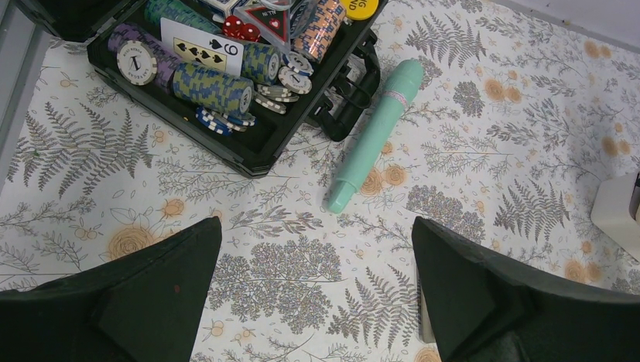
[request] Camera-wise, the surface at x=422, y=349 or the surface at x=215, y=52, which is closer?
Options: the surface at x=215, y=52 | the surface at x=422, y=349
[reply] the surface at x=215, y=52
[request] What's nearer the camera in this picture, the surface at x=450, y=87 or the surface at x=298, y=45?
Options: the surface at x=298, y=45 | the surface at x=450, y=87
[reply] the surface at x=298, y=45
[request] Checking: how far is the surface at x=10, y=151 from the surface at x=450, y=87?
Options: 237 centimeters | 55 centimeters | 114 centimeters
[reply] 55 centimeters
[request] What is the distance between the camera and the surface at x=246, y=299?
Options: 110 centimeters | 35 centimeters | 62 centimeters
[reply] 35 centimeters
